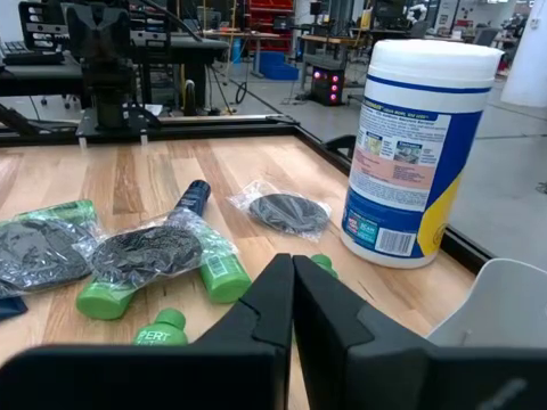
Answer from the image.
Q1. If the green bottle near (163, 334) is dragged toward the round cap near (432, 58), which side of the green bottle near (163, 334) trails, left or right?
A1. Left.

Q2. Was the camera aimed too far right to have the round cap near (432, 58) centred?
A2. No.

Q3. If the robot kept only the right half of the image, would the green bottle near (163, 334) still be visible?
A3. No.

